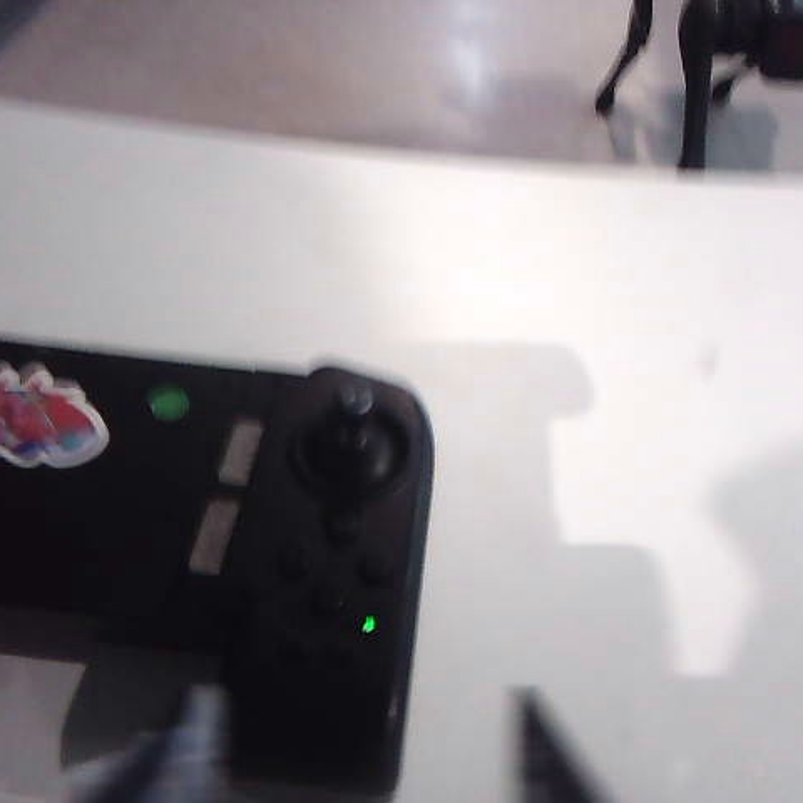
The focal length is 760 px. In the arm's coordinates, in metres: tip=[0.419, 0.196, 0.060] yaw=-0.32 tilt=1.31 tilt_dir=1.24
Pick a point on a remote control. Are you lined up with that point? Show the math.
Remote control: pixel (138, 536)
Spot straight below the gripper: below the image
Offset right in the image: about -0.059 m
Offset up in the image: about 0.061 m
Image right, in the arm's axes = (cos(yaw), sin(yaw)) = (cos(-0.32), sin(-0.32)) = (0.949, -0.315)
Image up, in the arm's axes = (-sin(yaw), cos(yaw)) = (0.315, 0.949)
Move = offset right * image right + offset up * image up = -0.059 * (0.949, -0.315) + 0.061 * (0.315, 0.949) = (-0.037, 0.076) m
Goal = tip + move = (0.419, 0.196) + (-0.037, 0.076) = (0.382, 0.272) m
Length of the move = sqrt((-0.037)^2 + 0.076^2) = 0.085 m
Lined up (within 0.02 m)? 0.085 >= 0.02, so no
